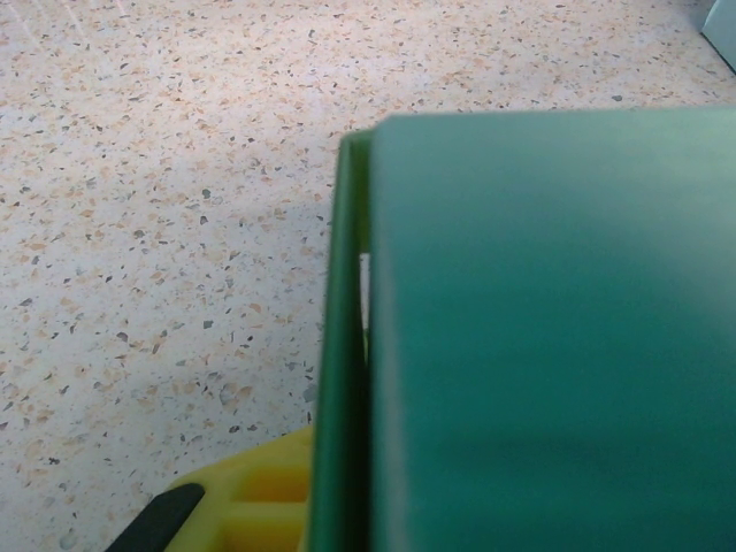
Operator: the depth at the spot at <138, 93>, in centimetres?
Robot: 19.0 centimetres
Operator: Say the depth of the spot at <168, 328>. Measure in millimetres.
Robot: 135 millimetres
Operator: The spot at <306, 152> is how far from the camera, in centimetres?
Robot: 17.1 centimetres
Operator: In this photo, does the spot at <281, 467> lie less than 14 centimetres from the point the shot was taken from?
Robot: yes
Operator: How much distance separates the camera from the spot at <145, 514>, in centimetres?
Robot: 5.7 centimetres
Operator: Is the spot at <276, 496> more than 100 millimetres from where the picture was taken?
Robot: no
